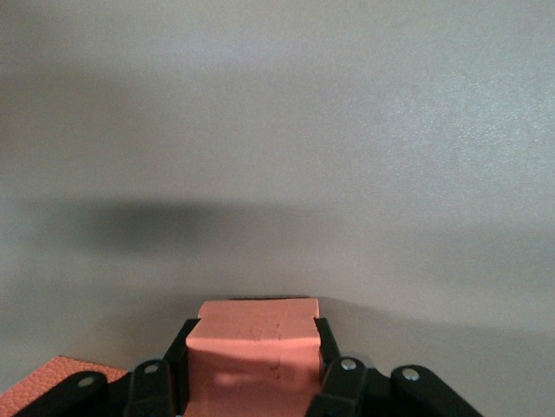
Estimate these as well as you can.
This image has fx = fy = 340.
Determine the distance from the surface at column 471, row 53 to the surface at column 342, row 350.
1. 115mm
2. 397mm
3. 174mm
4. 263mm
3.

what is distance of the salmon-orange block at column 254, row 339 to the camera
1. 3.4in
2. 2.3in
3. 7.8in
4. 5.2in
4.

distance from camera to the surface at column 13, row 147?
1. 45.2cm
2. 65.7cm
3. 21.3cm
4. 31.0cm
3.

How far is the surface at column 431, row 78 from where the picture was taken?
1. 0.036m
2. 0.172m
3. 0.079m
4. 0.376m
2.

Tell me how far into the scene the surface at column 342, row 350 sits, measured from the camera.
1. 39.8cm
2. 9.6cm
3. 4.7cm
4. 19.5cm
4.

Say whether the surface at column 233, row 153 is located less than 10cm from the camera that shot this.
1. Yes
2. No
2.

